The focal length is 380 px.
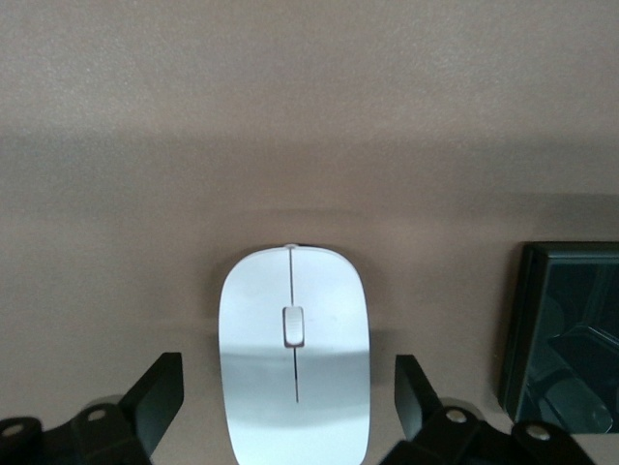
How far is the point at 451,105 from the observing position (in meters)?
0.133

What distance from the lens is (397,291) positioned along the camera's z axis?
0.501ft

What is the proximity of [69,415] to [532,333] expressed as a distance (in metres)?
0.199

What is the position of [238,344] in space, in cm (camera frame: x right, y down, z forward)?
(-2.7, 4.0, 13.8)

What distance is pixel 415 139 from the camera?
13.6 centimetres

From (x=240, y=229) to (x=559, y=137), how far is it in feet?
0.406

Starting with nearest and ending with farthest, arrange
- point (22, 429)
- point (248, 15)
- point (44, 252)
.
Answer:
point (22, 429)
point (248, 15)
point (44, 252)

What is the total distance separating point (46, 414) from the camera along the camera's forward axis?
0.537 ft

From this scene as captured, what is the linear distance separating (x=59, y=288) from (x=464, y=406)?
17.8 cm

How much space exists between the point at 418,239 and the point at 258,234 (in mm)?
62

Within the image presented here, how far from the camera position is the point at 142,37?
0.409 feet

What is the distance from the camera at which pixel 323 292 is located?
13.6 centimetres

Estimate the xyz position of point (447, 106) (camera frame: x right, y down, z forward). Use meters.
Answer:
(0.048, -0.047, 0.133)

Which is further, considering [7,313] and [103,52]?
[7,313]

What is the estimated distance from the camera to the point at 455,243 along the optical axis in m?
0.148

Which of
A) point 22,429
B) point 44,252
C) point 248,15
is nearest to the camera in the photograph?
point 22,429

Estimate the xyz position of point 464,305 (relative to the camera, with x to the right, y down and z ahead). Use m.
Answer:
(0.063, 0.029, 0.155)

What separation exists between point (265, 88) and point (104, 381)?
5.45 inches

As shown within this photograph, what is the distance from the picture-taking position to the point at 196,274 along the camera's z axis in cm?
14.8

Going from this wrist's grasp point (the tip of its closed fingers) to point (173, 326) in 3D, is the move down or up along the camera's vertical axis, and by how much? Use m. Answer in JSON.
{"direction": "up", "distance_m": 0.025}

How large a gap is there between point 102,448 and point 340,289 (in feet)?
0.274

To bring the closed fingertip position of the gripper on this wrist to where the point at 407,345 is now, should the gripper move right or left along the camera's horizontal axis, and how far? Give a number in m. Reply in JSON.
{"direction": "right", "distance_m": 0.051}

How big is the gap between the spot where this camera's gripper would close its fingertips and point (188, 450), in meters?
0.060

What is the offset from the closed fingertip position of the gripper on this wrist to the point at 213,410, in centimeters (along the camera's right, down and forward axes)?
(-3.4, 1.5, 0.2)

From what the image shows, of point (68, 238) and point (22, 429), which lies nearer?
point (22, 429)

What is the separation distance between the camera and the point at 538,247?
143mm
